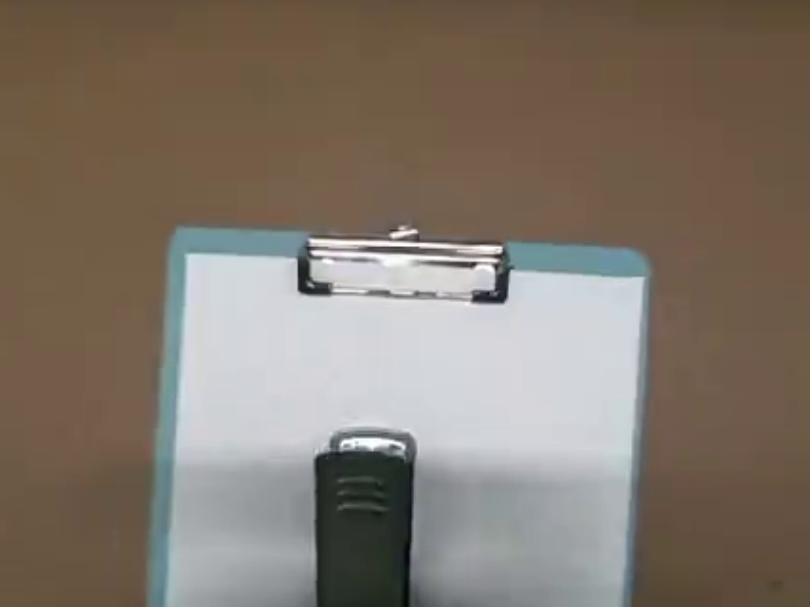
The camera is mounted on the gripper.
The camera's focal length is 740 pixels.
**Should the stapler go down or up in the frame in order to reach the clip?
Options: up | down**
up

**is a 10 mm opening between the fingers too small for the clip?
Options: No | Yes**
Yes

